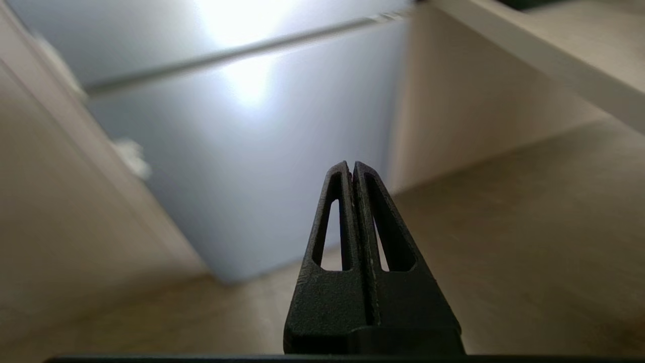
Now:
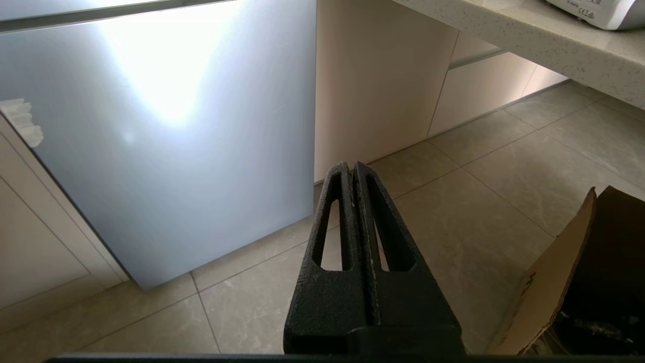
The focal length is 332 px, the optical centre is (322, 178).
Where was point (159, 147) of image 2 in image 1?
[243, 171]
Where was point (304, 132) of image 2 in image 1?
[381, 154]
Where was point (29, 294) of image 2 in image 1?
[134, 279]
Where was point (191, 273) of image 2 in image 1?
[265, 274]
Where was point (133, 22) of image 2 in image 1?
[226, 65]
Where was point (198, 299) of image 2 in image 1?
[269, 300]
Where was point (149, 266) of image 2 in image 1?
[228, 267]
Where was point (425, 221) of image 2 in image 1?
[504, 246]
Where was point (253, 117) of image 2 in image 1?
[331, 142]
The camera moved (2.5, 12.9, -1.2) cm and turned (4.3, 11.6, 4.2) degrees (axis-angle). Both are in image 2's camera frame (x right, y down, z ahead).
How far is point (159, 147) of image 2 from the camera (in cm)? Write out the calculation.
Match in image 1: (243, 171)
Lens distortion: small
Corrected for the turn = (243, 171) rotated by (-4.3, -11.6, -4.2) degrees = (168, 205)
Disparity in y = 205 − 147 = 58 px
Pixels from centre = 205 − 178 = 27 px
Depth = (focal length × move down − pixels from centre × move ahead) ÷ disparity = (332 × 12.9 − 27 × (-1.2)) ÷ 58 = (4282.8 − (-32.4)) ÷ 58 = 4315.2 ÷ 58 = 74.4 cm
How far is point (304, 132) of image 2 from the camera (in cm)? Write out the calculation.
Match in image 1: (381, 154)
Lens distortion: small
Corrected for the turn = (381, 154) rotated by (-4.3, -11.6, -4.2) degrees = (312, 177)
Disparity in y = 177 − 132 = 45 px
Pixels from centre = 177 − 178 = -1 px
Depth = (focal length × move down − pixels from centre × move ahead) ÷ disparity = (332 × 12.9 − (-1) × (-1.2)) ÷ 45 = (4282.8 − 1.2) ÷ 45 = 4281.6 ÷ 45 = 95.1 cm
